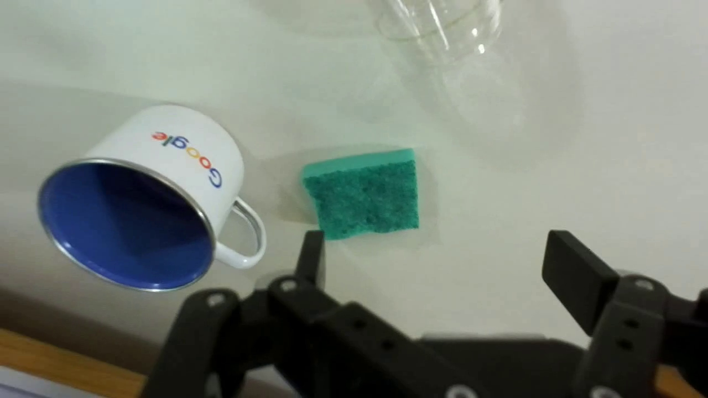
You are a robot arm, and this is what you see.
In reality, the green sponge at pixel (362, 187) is 77 millimeters wide.
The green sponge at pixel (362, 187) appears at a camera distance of 296 millimeters.
